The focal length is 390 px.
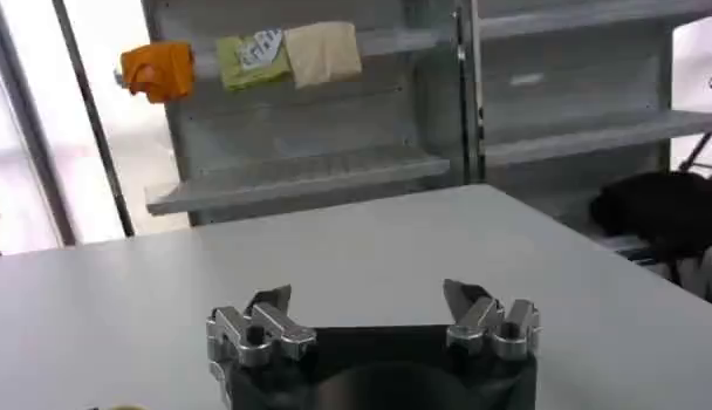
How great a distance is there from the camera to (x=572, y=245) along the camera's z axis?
1.247 feet

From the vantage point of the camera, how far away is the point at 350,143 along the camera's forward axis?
1512 millimetres

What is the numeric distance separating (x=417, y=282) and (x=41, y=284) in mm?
463

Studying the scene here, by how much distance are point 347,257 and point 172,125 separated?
128.0 centimetres

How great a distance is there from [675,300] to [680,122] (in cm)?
132.7

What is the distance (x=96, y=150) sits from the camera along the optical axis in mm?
1693

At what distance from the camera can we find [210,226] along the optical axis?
0.61m

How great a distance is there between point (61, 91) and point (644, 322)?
81.20 inches

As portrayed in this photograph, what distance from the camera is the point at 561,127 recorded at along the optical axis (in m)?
1.46

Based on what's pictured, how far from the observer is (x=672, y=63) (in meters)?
1.50

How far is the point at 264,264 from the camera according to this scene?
0.44m

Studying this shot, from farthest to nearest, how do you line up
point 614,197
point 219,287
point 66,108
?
point 66,108
point 614,197
point 219,287

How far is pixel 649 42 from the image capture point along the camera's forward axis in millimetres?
1485

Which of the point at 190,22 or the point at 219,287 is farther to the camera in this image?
the point at 190,22

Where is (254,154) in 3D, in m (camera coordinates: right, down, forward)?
(-0.389, -0.195, 1.499)

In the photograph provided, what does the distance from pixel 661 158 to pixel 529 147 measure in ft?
2.64

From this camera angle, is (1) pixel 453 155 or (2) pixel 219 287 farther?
(1) pixel 453 155

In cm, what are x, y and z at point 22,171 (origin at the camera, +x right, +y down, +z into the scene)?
(-148.3, -14.8, 172.9)

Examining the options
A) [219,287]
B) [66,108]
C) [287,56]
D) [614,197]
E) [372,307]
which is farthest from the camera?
[66,108]

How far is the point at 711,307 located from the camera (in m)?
0.26

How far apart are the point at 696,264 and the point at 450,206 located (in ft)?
3.29

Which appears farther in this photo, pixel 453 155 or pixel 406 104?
pixel 406 104

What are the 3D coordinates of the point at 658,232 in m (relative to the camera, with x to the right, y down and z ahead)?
(0.910, 0.083, 1.141)
